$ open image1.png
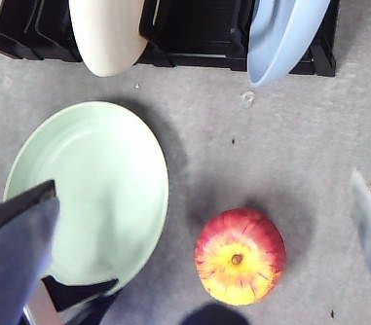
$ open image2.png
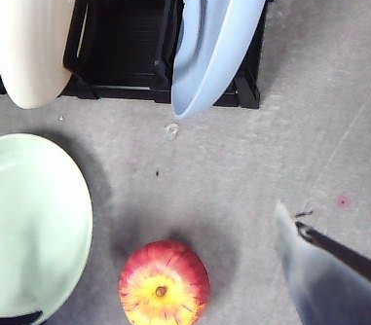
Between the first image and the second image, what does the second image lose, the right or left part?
left
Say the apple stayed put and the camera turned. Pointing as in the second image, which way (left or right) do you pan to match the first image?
left
